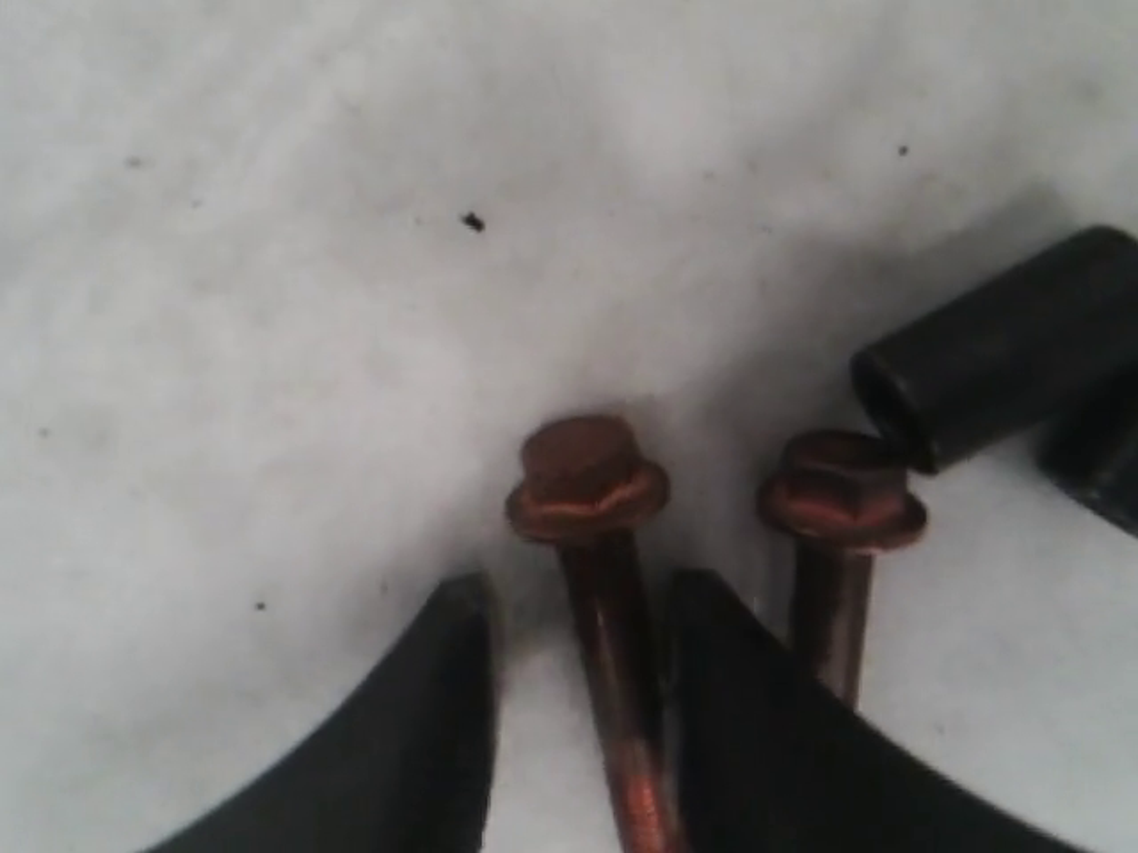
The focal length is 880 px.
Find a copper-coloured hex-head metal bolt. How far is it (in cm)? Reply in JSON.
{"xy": [836, 493], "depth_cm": 10.4}
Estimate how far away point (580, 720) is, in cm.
12.3
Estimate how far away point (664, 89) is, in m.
0.10
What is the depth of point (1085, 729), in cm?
13.5
